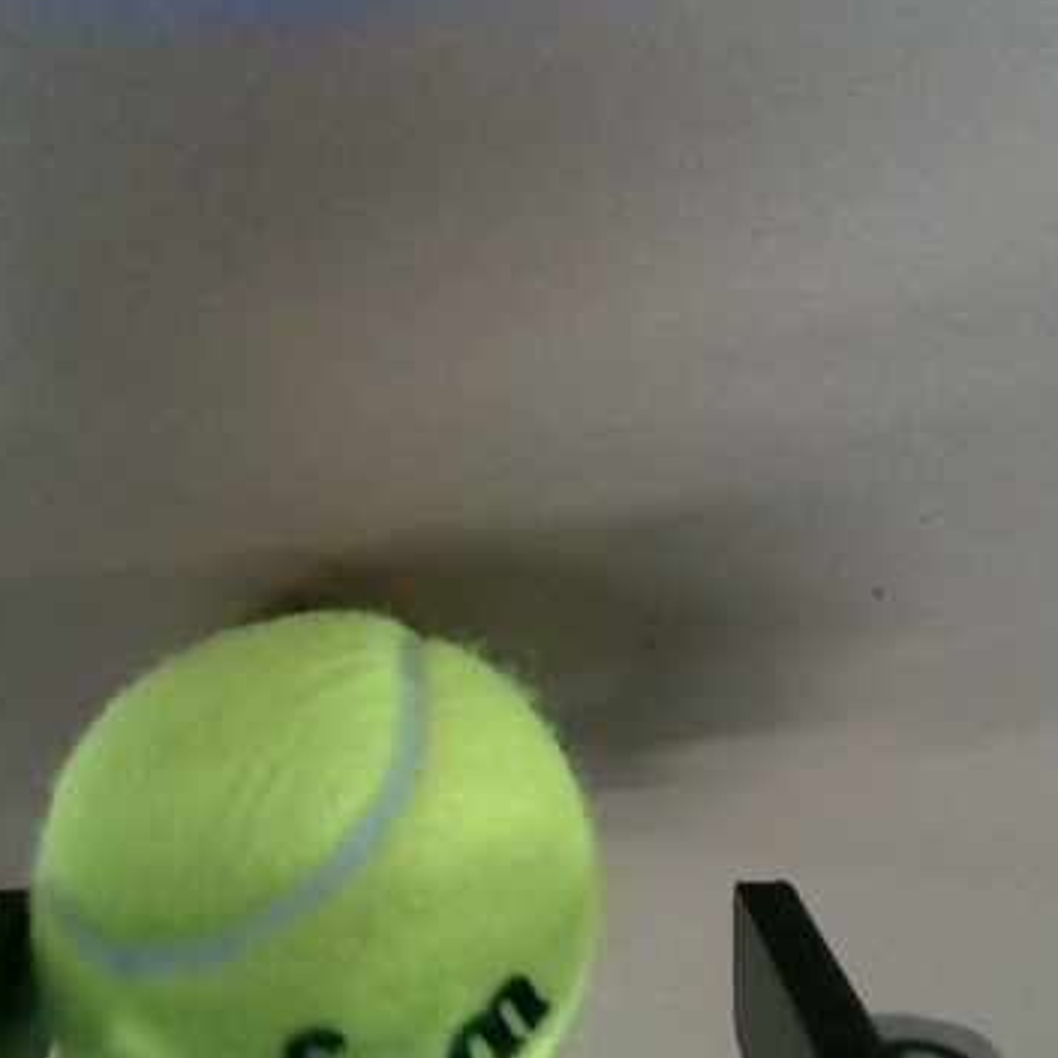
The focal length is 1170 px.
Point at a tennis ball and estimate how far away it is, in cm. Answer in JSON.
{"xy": [314, 900], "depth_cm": 11.6}
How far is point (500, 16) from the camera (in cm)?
11.7
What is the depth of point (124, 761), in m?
0.13
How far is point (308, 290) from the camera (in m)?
0.14
